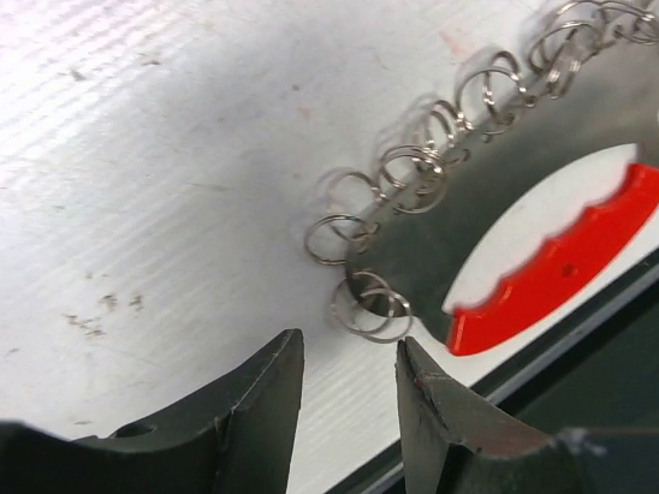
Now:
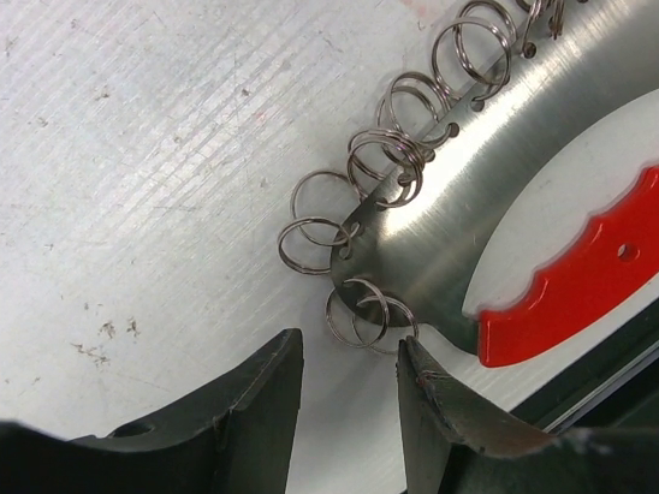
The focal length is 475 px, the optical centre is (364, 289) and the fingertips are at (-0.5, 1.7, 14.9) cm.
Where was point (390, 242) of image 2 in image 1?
[399, 242]
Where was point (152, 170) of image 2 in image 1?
[189, 145]
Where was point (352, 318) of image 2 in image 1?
[353, 306]
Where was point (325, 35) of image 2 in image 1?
[376, 52]
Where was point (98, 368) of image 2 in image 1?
[89, 341]
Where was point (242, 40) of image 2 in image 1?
[302, 39]
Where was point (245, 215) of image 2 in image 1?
[273, 202]
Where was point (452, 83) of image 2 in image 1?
[468, 115]
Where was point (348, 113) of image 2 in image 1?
[381, 124]
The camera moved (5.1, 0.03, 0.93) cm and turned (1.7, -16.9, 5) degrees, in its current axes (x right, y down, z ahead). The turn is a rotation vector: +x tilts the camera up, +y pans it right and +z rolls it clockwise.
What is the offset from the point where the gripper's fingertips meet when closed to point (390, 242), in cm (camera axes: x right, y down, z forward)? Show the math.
Match in image 1: (399, 242)
Lens distortion: small
With the camera's turn undone = (399, 242) rotated by (-1.7, 16.9, -5) degrees = (543, 244)
Shift in x = 543 - 390 = 153 px
Pixels from centre = 543 - 364 = 179 px
Depth = (focal length * move right - pixels from centre * move ahead) / shift = (475 * 5.1 - 179 * 0.93) / 153 = (2422.5 - 166.47) / 153 = 2256.03 / 153 = 14.7 cm
Right of the camera = (x - centre x) * depth / focal length = (390 - 364) * 14.7 / 475 = 0.8 cm
Down from the camera = (y - centre y) * depth / focal length = (242 - 289) * 14.7 / 475 = -1.5 cm
From the fingertips = (right, down, depth) - fingertips = (0.8, -1.5, 14.7) - (-0.5, 1.7, 14.9) = (1.3, -3.2, -0.2) cm
Is that point where the fingertips would close? no
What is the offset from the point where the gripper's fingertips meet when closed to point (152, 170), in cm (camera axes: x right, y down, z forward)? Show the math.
Match in image 1: (189, 145)
Lens distortion: small
With the camera's turn undone = (189, 145) rotated by (-1.7, 16.9, -5) degrees = (327, 178)
Shift in x = 327 - 152 = 175 px
Pixels from centre = 327 - 364 = -37 px
Depth = (focal length * move right - pixels from centre * move ahead) / shift = (475 * 5.1 - (-37) * 0.93) / 175 = (2422.5 - (-34.41)) / 175 = 2456.91 / 175 = 14.0 cm
Right of the camera = (x - centre x) * depth / focal length = (152 - 364) * 14.0 / 475 = -6.2 cm
Down from the camera = (y - centre y) * depth / focal length = (170 - 289) * 14.0 / 475 = -3.5 cm
From the fingertips = (right, down, depth) - fingertips = (-6.2, -3.5, 14.0) - (-0.5, 1.7, 14.9) = (-5.7, -5.2, -0.9) cm
Is that point where the fingertips would close? no
